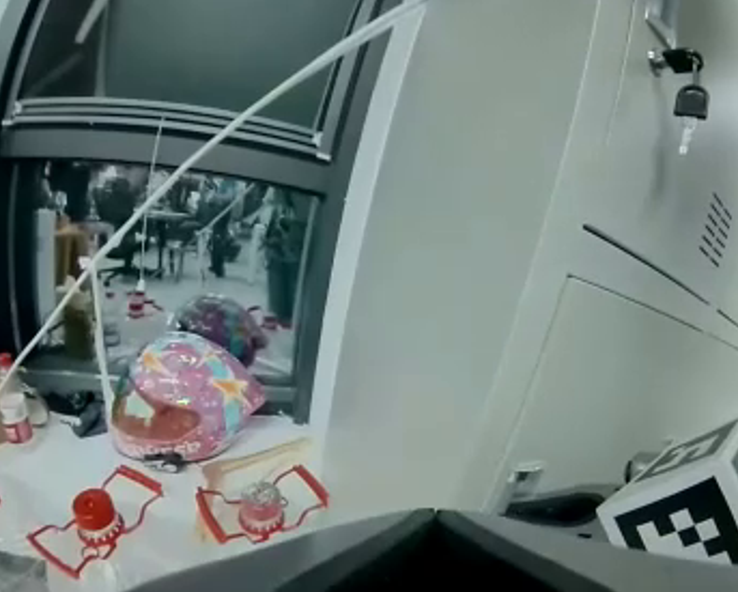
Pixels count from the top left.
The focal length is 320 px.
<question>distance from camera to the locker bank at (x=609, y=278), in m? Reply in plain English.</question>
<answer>Looking through the camera, the locker bank at (x=609, y=278) is about 0.185 m away.</answer>
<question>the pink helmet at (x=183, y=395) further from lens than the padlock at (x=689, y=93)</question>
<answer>Yep.</answer>
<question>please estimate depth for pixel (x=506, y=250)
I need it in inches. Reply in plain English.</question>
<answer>Pixel (x=506, y=250) has a depth from the camera of 7.5 in.</answer>
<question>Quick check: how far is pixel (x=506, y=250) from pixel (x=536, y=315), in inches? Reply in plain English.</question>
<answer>The estimated distance from pixel (x=536, y=315) to pixel (x=506, y=250) is 1.8 in.</answer>
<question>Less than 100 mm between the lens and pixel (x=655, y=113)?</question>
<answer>Nope.</answer>
